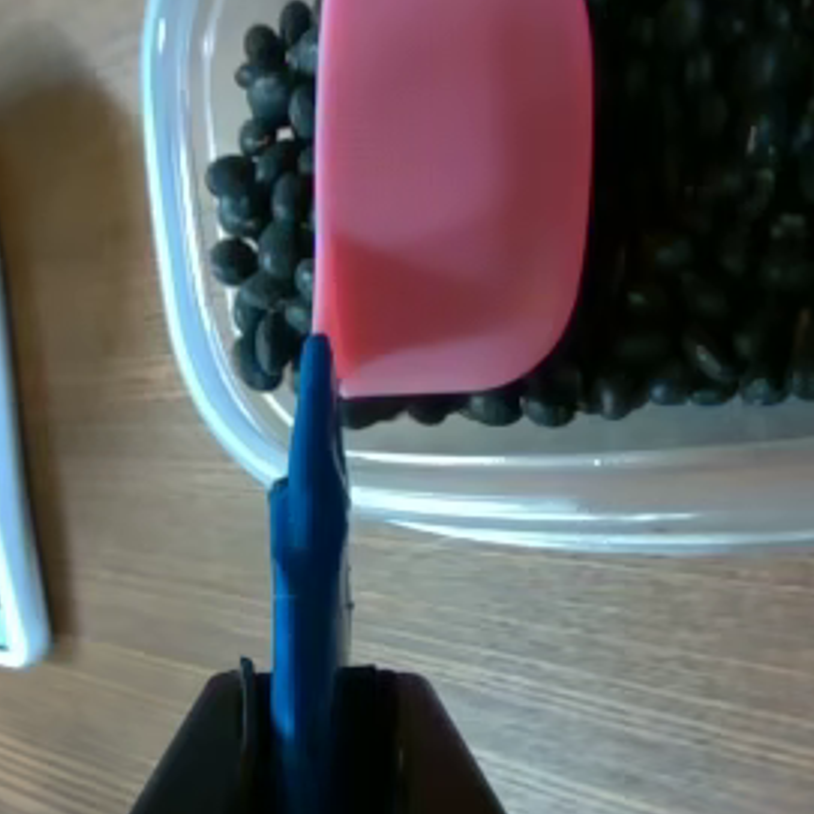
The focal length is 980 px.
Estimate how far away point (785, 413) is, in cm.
14.4
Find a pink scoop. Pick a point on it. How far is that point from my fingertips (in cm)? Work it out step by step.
Where the fingertips would meet: pixel (324, 722), depth ≈ 9.5 cm
Pink scoop: pixel (452, 64), depth ≈ 12.8 cm
Forward = object depth - fingertip depth = 12.8 - 9.5 = 3.3 cm
Right of the fingertips ≈ 1.7 cm
Down from the fingertips ≈ -7.4 cm
Total distance = √(forward² + right² + down²) = √(3.3² + 1.7² + (-7.4)²) = 8.3 cm
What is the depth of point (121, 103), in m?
0.303
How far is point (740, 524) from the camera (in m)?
0.118
